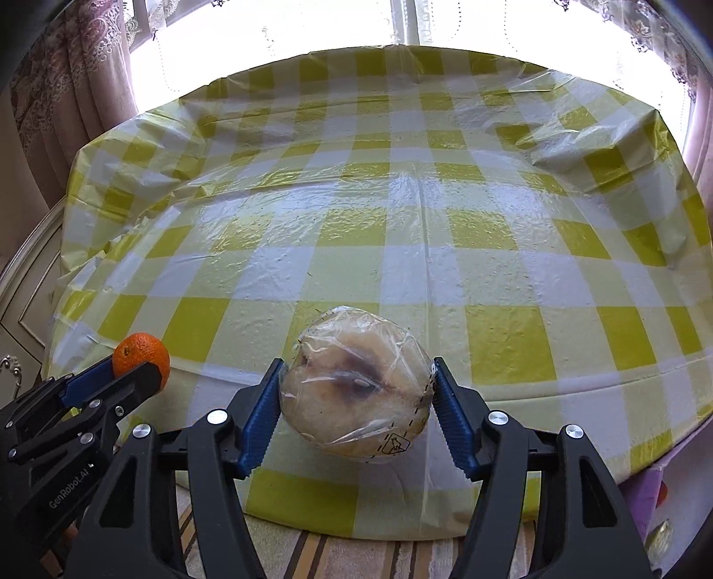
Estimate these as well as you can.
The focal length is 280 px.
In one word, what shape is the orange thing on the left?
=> Round
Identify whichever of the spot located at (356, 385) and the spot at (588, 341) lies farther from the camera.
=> the spot at (588, 341)
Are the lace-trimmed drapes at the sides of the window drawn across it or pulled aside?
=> Pulled aside
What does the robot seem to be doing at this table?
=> Gripping a plastic-wrapped item
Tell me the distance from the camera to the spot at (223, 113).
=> 0.424 m
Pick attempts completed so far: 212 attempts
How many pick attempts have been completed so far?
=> So far, 212 pick attempts have been completed.
